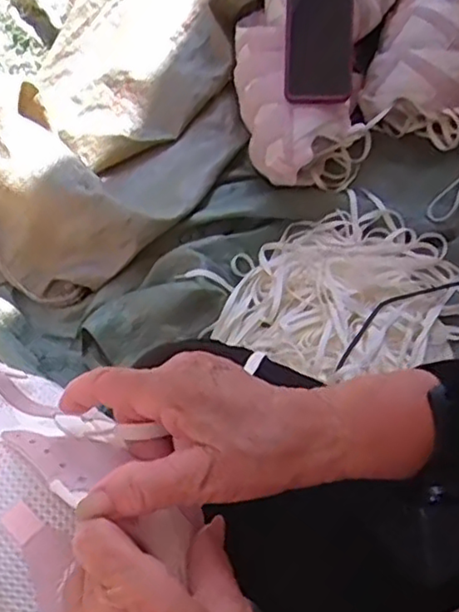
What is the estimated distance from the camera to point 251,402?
28.9cm

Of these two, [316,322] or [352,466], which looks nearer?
[352,466]

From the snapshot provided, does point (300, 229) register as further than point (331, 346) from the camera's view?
Yes

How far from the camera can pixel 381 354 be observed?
78.5cm

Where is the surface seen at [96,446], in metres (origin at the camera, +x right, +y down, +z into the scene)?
(-0.069, 0.073, 0.330)

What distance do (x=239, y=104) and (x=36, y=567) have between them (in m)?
0.740

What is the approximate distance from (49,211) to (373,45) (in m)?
0.507

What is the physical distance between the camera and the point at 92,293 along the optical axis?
2.724 ft

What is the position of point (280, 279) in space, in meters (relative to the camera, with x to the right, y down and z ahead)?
(0.063, -0.031, 0.820)

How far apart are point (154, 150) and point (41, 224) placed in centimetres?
20.2

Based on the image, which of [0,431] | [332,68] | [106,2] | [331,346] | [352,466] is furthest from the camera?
[106,2]

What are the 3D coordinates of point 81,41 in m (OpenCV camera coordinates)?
(-0.217, -0.382, 0.960)

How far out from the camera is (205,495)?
10.85 inches

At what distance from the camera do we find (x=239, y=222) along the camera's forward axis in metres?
0.872

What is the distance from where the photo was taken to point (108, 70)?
0.942 m

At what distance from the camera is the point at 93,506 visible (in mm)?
276

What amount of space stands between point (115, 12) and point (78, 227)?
36.6 centimetres

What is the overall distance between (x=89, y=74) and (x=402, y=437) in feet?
2.686

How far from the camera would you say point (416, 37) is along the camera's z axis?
3.003 ft

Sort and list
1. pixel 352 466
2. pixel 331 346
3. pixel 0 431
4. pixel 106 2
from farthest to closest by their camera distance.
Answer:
pixel 106 2 > pixel 331 346 > pixel 0 431 > pixel 352 466

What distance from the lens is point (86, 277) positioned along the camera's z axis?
0.817 metres

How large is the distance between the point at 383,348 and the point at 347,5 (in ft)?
1.364

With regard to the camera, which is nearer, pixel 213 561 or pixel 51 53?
pixel 213 561
